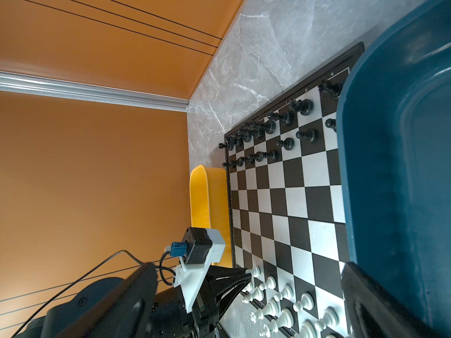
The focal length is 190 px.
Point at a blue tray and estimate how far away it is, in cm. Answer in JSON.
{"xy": [431, 111], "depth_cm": 14.4}
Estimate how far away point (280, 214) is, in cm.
27.3
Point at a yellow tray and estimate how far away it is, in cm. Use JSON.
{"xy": [210, 214], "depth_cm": 40.4}
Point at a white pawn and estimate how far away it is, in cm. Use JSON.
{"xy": [305, 304], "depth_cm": 22.3}
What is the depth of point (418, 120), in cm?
15.1
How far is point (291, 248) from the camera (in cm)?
25.5
